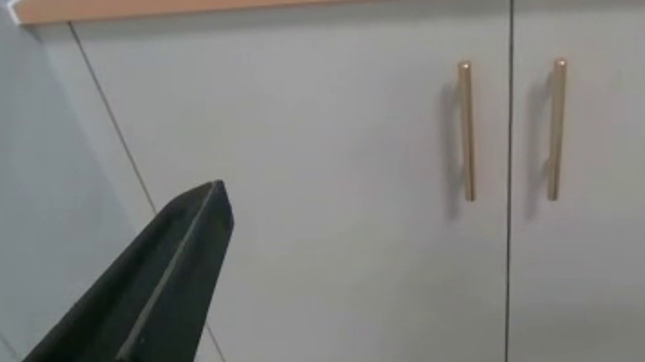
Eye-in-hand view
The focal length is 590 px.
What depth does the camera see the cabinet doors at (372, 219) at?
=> Somewhere near 0.652 m.
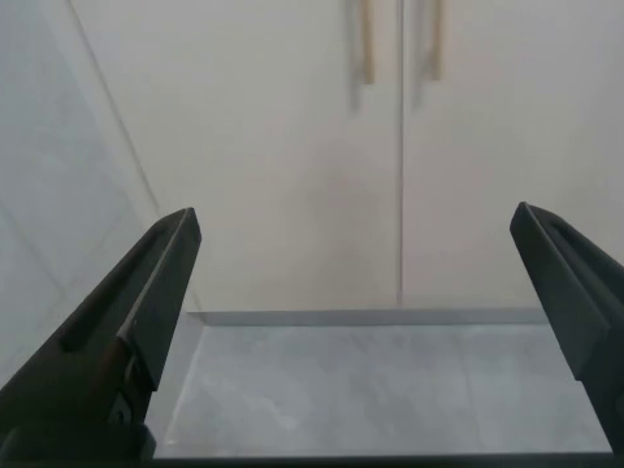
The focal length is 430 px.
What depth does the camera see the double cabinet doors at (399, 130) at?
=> Somewhere near 0.592 m.
